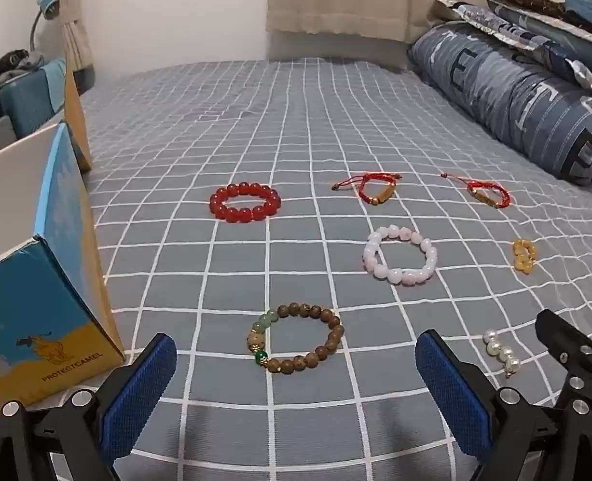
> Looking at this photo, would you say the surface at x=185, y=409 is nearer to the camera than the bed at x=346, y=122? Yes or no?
Yes
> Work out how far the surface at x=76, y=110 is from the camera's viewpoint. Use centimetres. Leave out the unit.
31.8
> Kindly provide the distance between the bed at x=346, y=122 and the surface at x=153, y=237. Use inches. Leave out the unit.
19.3
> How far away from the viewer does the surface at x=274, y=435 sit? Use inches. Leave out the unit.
5.3
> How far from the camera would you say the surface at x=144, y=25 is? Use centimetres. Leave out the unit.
89.7
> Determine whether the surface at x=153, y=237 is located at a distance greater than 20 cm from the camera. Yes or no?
Yes
